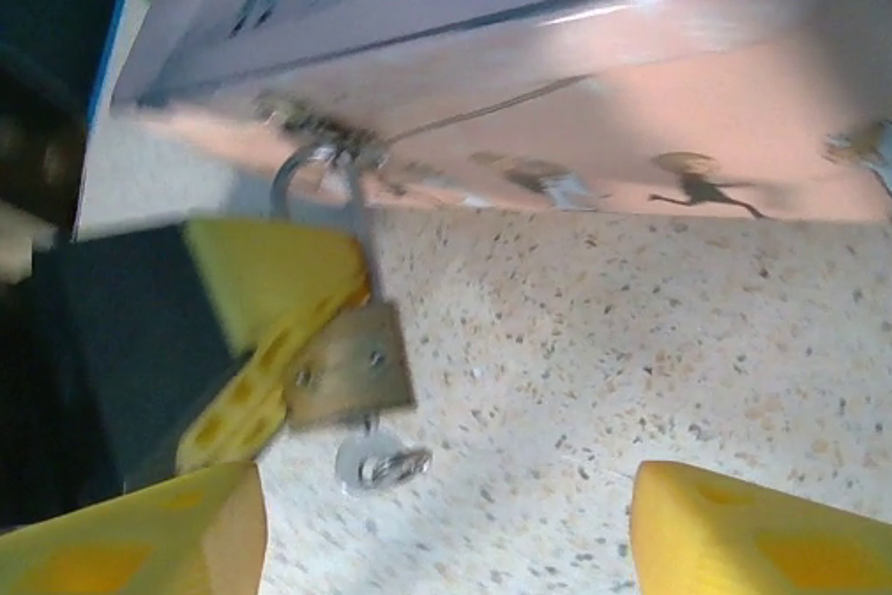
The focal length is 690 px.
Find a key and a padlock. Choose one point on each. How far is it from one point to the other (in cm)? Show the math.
Key: at (377, 463), depth ≈ 15.2 cm
Padlock: at (350, 361), depth ≈ 15.8 cm
Gap across the image ≈ 2.3 cm
Depth gap = 15.8 - 15.2 = 0.6 cm
Total distance = sqrt(gap across the image^2 + depth gap^2) = sqrt(2.3^2 + 0.6^2) = 2.4 cm
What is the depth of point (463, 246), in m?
0.26
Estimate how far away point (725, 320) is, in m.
0.18
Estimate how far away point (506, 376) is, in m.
0.23
